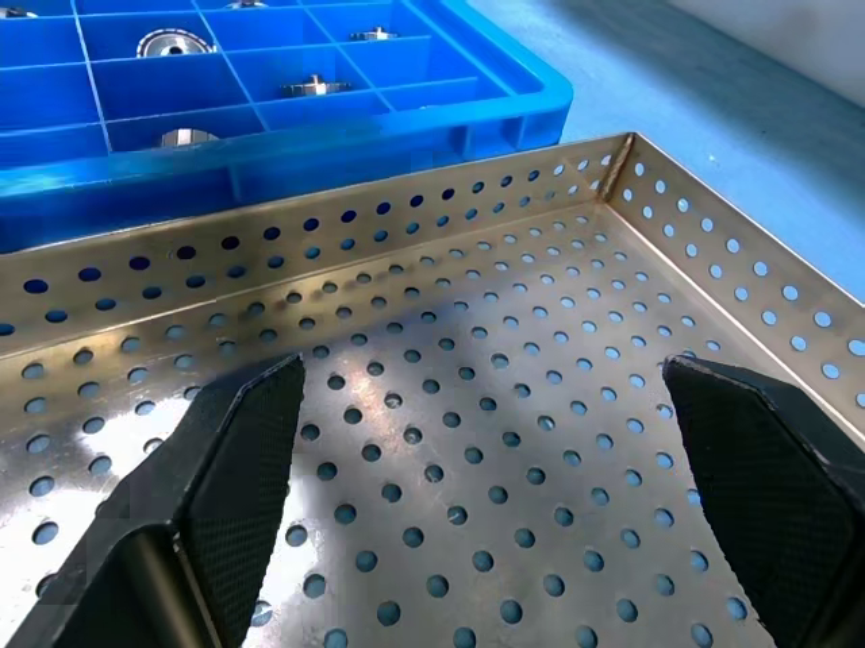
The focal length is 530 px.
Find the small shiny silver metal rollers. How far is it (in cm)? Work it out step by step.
Location: (172, 43)
Edge pixels: (140, 44), (203, 39)
Size in the image = √((203 - 140)² + (44 - 39)²) = 63 px
True size ≈ 3.0 cm
Distance from the camera = focal length · true size / size in the image = 530 · 3.0 / 63 = 25.2 cm
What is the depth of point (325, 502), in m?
0.16
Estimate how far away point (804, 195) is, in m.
0.30
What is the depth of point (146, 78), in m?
0.24
